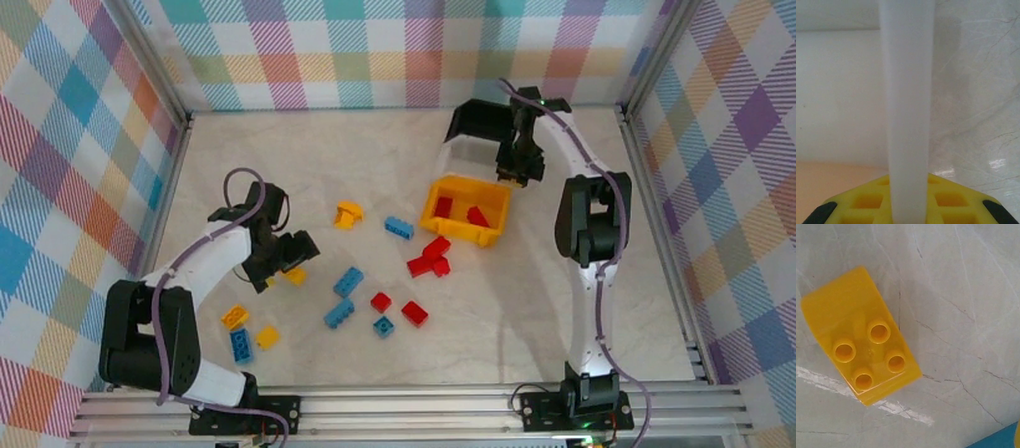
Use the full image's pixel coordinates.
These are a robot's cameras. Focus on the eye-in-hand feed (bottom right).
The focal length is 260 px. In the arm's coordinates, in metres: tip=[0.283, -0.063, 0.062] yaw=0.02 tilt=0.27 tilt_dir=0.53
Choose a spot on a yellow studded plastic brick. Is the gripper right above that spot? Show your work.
Yellow studded plastic brick: pixel (862, 336)
Spot straight below the gripper: (881, 389)
Gap right in the image ≈ -0.007 m
Gap up in the image ≈ 0.028 m
Image right, in the arm's axes = (cos(yaw), sin(yaw)) = (cos(0.02), sin(0.02)) = (1.000, 0.020)
Image up, in the arm's axes = (-sin(yaw), cos(yaw)) = (-0.020, 1.000)
Move = gap right * image right + gap up * image up = -0.007 * (1.000, 0.020) + 0.028 * (-0.020, 1.000) = (-0.008, 0.028) m
New position = tip + move = (0.283, -0.063) + (-0.008, 0.028) = (0.275, -0.035) m
Distance to move = sqrt((-0.008)^2 + 0.028^2) = 0.029 m
Lined up (within 0.02 m)? 0.029 >= 0.02, so no
